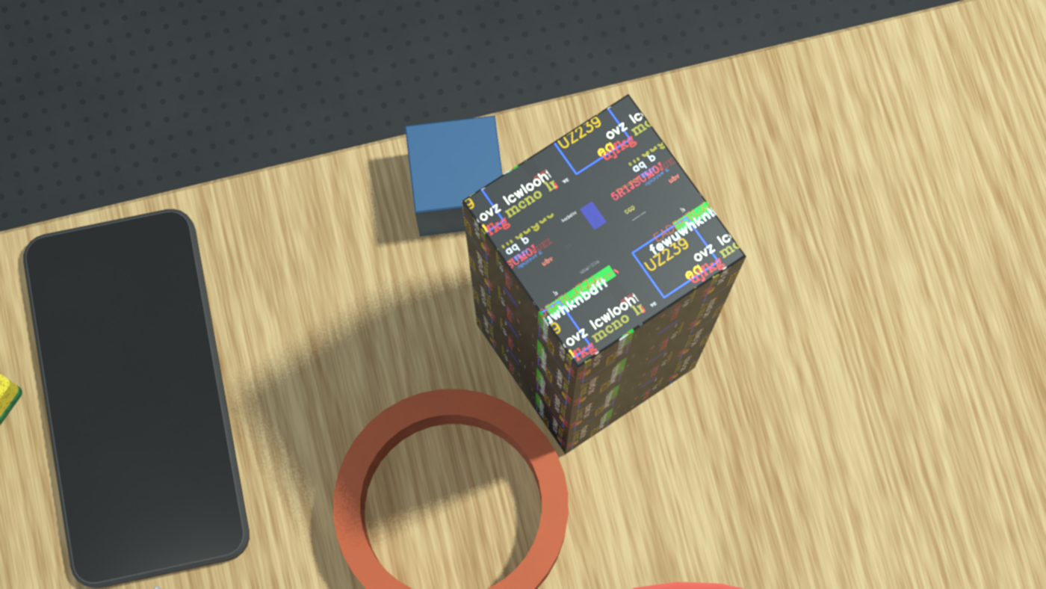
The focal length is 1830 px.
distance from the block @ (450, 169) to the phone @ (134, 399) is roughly 16.9 cm
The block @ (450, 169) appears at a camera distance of 78.0 cm.
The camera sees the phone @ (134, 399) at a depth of 78.8 cm.
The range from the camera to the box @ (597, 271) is 61.0 cm.
